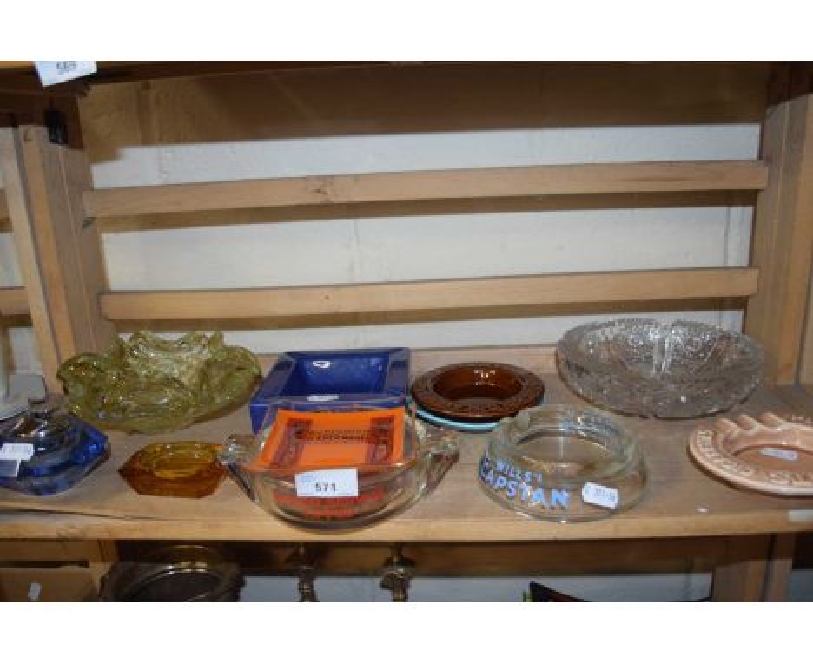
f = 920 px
In real life, the clear glass ashtray with handle near (339, 462) is about twenty centimetres long.
Of the wooden shelf plank near (429, 188) and the pressed glass bowl near (369, 478), the more distant from the viewpoint is the wooden shelf plank.
Between the blue square glass ashtray near (334, 380) and the clear glass ashtray with handle near (339, 462), the one lying at greater depth is the blue square glass ashtray.
The distance from the camera to the green glass ashtray near (158, 382) comes out to ninety-two centimetres.
The longest side of the wooden shelf plank near (429, 188) is approximately seventy-two centimetres.
The overall length of the round clear glass ashtray near (659, 367) works out to twenty-one centimetres.
